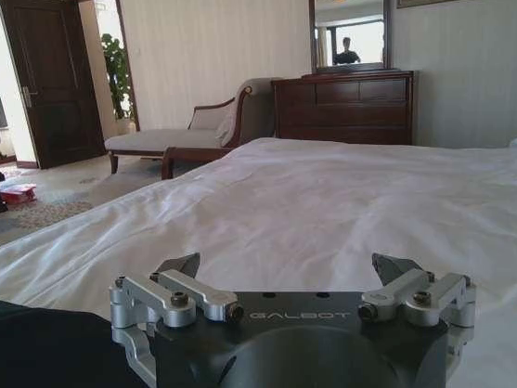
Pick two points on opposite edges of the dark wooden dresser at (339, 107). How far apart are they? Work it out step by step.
Real size ~ 112.0 cm
Edge pixels: (276, 107), (413, 107)
Size in the image = 413 - 276 = 137 px
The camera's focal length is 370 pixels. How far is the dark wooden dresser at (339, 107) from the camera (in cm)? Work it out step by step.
Depth = focal length * real size / size in the image = 370 * 112.0 / 137 = 302.5 cm
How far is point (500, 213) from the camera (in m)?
0.67
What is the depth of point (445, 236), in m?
0.61
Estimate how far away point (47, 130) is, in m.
4.48
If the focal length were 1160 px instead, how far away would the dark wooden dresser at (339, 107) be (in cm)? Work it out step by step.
Depth = focal length * real size / size in the image = 1160 * 112.0 / 137 = 948.3 cm
